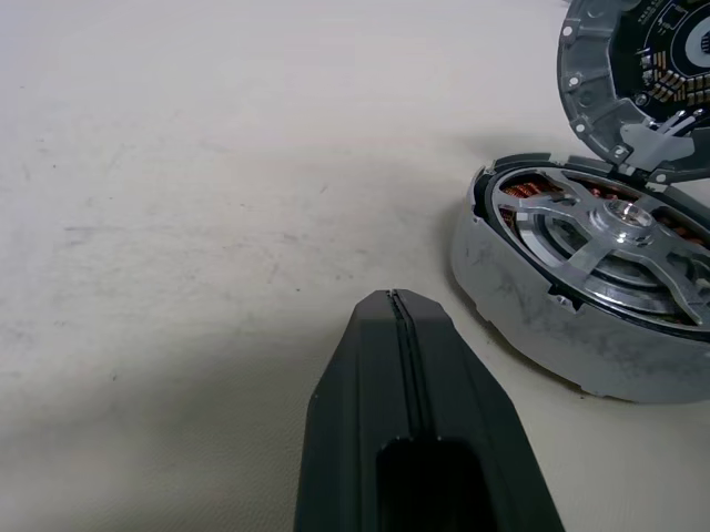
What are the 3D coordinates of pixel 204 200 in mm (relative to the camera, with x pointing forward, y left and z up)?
(151, 52, 24)

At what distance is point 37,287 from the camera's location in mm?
113

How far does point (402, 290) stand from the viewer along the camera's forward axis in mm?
103

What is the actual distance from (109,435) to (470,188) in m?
0.118

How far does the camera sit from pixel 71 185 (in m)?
0.146

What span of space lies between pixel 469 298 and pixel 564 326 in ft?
0.102

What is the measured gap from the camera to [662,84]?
0.132 metres

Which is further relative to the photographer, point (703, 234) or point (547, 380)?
point (703, 234)

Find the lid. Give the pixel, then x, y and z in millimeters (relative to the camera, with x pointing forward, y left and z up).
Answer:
[637,60], at (133, -88, 65)

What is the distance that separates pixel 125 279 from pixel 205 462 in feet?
0.191

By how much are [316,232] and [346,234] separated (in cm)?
1.0

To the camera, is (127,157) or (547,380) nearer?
(547,380)

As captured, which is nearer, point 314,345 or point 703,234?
point 314,345

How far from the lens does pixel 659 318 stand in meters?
0.107

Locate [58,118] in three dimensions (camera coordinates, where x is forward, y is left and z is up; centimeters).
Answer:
(17.7, 12.2, 6.2)

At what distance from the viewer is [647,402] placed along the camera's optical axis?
11.4 centimetres

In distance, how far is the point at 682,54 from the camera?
0.127m

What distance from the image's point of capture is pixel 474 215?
0.424 ft
